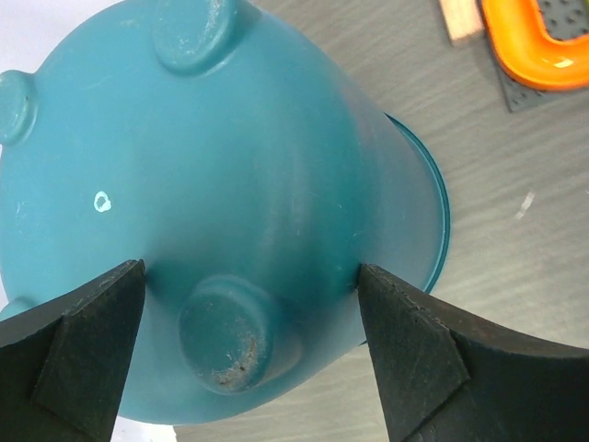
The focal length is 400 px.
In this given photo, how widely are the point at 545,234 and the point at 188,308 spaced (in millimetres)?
307

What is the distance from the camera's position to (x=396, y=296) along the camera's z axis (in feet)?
0.371

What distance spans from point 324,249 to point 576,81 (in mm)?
283

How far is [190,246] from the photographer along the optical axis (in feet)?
0.451

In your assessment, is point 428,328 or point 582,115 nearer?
point 428,328

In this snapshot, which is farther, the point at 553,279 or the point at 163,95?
the point at 553,279

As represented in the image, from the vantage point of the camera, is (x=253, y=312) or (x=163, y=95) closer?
(x=253, y=312)

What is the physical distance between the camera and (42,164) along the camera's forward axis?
0.171m

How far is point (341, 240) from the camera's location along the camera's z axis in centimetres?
13.8

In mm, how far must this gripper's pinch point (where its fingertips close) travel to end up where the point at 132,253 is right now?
46

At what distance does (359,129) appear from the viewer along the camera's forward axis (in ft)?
0.486

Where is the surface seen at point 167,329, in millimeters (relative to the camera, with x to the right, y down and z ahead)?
(-47, 40, 143)

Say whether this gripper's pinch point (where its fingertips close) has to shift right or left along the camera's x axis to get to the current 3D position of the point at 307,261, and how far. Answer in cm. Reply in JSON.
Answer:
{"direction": "right", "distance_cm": 2.1}

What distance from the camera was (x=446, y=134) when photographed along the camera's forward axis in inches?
14.17

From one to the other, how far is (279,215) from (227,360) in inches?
1.89

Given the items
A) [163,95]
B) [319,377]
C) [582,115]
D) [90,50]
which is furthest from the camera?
[319,377]

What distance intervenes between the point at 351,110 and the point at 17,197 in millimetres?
159

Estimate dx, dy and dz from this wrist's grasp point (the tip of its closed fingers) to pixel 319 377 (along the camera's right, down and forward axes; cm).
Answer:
(4.1, 13.5, 24.6)

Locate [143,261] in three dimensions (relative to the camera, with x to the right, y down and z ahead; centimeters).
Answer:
(-5.6, 1.5, 14.2)

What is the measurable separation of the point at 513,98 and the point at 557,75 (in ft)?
0.110

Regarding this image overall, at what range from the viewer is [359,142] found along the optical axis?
0.146 metres

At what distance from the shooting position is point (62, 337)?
8.2cm

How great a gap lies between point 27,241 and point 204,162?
0.350 ft

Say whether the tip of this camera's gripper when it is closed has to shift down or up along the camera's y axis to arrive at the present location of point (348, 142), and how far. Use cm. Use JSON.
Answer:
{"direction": "up", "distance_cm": 4.6}

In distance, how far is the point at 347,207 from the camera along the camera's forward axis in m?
0.139

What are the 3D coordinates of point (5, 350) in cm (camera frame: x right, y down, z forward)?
(-5.0, 2.3, 6.4)

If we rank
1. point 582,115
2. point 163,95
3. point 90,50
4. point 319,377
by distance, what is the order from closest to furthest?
point 163,95 → point 90,50 → point 582,115 → point 319,377
